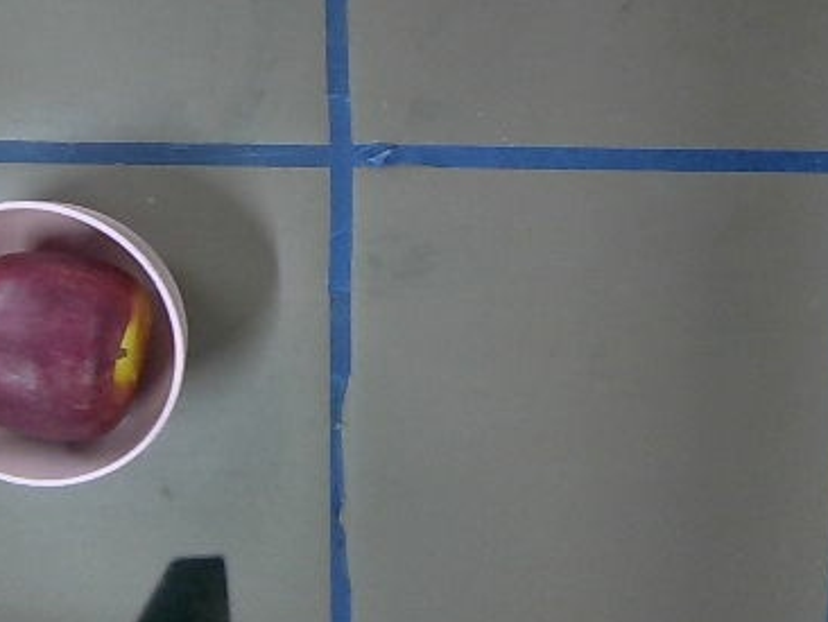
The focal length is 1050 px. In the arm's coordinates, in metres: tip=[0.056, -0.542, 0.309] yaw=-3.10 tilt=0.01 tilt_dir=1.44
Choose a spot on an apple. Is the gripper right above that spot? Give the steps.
Apple: at (44, 342)
Where the gripper would land: (498, 247)
Error right in the image: about -0.179 m
Error up in the image: about -0.023 m
Image right, in the arm's axes = (cos(yaw), sin(yaw)) = (cos(-3.10), sin(-3.10)) = (-0.999, -0.042)
Image up, in the arm's axes = (-sin(yaw), cos(yaw)) = (0.042, -0.999)
Move = error right * image right + error up * image up = -0.179 * (-0.999, -0.042) + (-0.023) * (0.042, -0.999) = (0.178, 0.030) m
New position = tip + move = (0.056, -0.542) + (0.178, 0.030) = (0.234, -0.512) m
Length of the move = sqrt(0.178^2 + 0.030^2) = 0.181 m
Lined up (within 0.02 m)? 0.181 >= 0.02, so no
